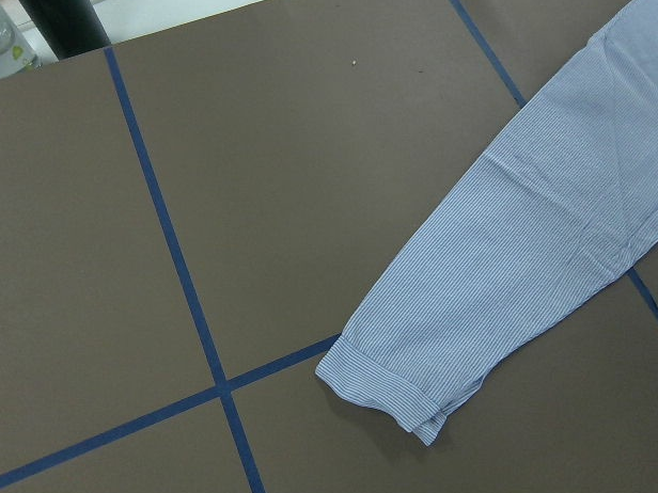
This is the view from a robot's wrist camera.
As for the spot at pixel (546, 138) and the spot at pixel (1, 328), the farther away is the spot at pixel (546, 138).
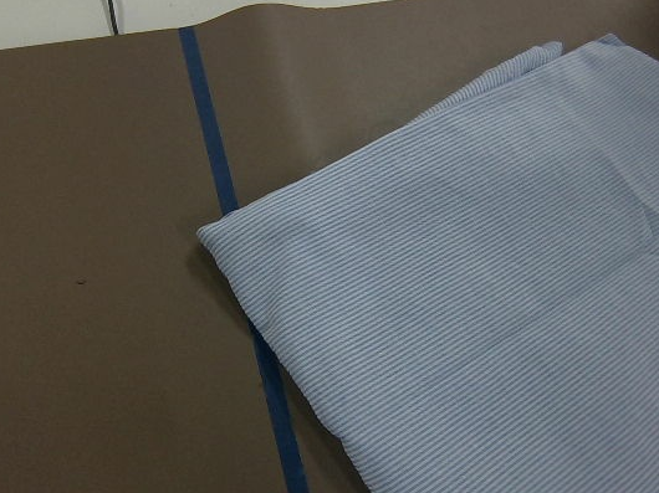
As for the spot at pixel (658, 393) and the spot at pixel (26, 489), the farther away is the spot at pixel (658, 393).
